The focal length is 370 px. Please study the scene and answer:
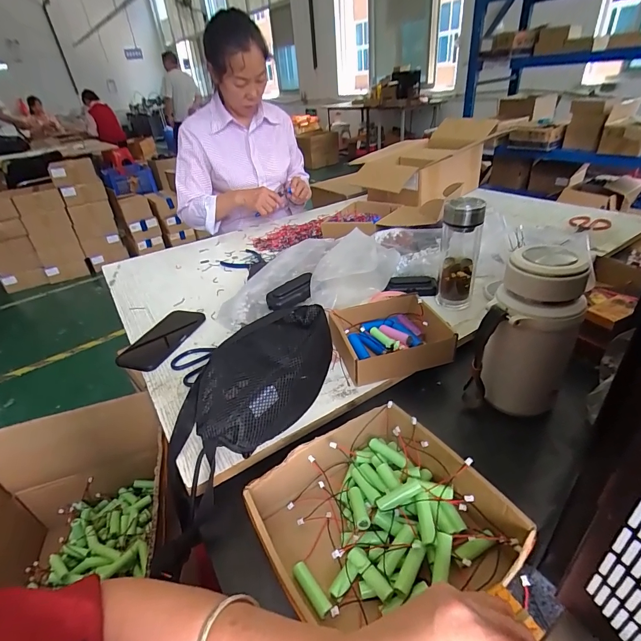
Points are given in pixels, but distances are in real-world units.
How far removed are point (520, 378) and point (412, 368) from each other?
145mm

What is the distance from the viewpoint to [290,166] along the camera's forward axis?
134.4cm

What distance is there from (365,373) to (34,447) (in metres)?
0.57

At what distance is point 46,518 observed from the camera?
68.1cm

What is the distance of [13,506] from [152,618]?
23.39 inches

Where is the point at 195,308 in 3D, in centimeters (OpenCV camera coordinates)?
(-25.5, -2.3, 75.0)

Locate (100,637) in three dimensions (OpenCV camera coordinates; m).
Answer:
(-0.142, 0.205, 0.238)

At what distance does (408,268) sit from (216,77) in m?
0.84

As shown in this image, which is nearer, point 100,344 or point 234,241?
point 234,241

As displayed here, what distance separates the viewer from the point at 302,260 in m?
0.77

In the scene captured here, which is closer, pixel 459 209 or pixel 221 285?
pixel 459 209

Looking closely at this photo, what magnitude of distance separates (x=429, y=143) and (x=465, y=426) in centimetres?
110.2

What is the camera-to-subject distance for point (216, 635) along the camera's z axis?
0.762 feet

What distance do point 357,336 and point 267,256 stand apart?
18.62 inches

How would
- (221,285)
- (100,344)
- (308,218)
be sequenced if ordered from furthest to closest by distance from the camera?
(100,344) > (308,218) > (221,285)

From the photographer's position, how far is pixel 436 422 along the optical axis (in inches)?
21.42

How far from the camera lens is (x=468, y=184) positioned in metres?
1.26

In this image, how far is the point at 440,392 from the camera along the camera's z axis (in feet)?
1.86

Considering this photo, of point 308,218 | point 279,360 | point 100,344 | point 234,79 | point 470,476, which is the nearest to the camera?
point 470,476

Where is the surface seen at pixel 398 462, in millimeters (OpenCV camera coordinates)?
(92, 169, 437)

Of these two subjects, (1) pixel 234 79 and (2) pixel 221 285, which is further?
(1) pixel 234 79

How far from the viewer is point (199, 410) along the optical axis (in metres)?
0.47

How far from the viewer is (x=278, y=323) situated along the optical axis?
0.56 meters
